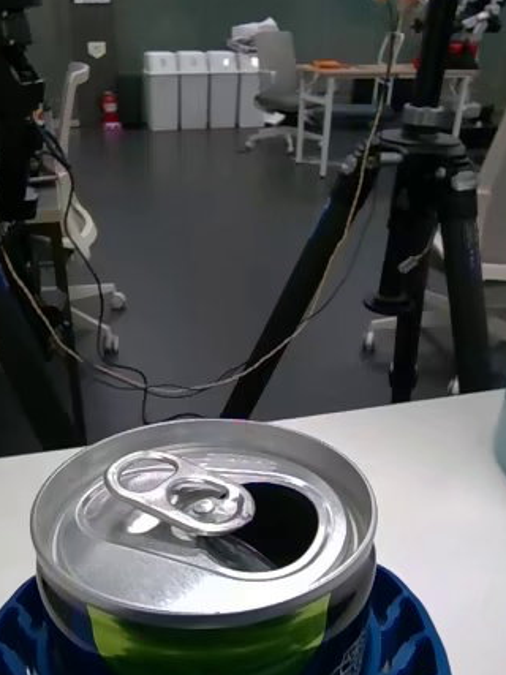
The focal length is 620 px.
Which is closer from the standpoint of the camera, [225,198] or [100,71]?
[225,198]

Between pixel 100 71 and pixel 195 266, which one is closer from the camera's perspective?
pixel 195 266

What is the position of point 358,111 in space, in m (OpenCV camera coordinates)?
(1.051, -2.272, 6.410)

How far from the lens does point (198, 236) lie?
3.391 m

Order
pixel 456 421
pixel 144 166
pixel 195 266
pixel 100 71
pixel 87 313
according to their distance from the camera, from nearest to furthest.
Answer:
1. pixel 456 421
2. pixel 87 313
3. pixel 195 266
4. pixel 144 166
5. pixel 100 71

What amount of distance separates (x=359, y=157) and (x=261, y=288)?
2.050 meters

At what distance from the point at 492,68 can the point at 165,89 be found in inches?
138.54

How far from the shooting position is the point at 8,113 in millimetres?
567

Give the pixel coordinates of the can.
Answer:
(209, 587)

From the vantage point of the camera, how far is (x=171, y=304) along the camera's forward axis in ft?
8.513

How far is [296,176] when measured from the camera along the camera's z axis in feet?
15.364

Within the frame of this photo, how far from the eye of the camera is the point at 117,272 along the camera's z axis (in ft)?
9.479

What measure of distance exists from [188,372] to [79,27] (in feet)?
16.188

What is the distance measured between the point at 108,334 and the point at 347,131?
479.4cm

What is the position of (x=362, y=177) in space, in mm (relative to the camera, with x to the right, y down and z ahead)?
(125, -182, 728)

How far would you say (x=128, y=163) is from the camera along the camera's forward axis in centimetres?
503.0

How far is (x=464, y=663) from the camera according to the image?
27.0 centimetres

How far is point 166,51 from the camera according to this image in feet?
20.144
